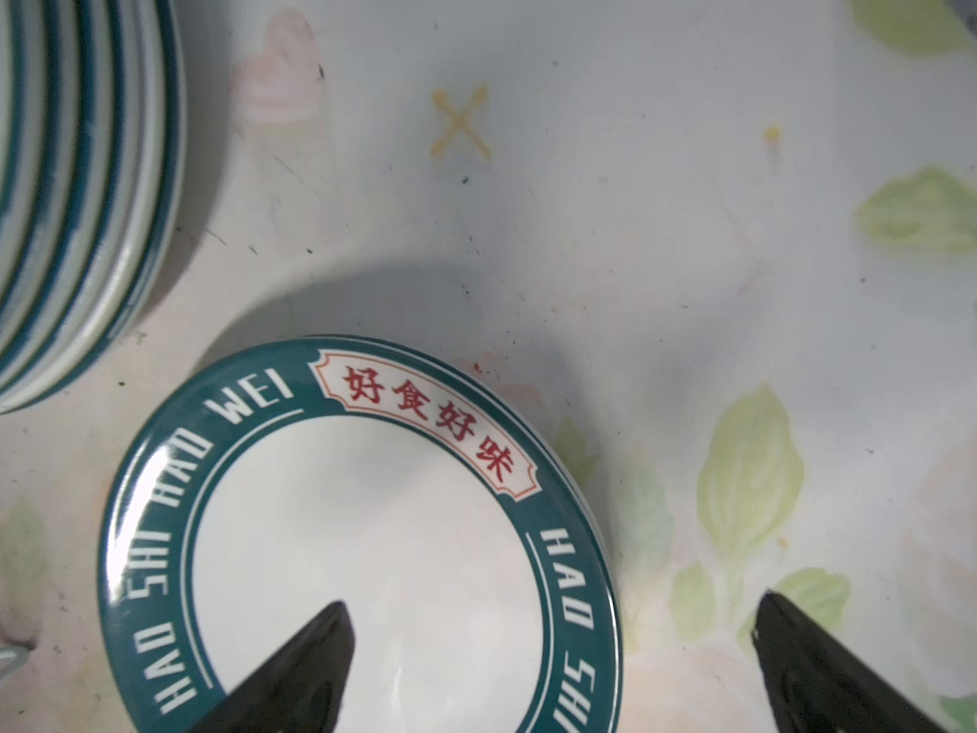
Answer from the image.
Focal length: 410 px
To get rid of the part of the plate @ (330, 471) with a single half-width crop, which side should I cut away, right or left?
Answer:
Left.
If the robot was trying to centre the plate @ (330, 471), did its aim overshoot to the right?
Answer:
Yes.
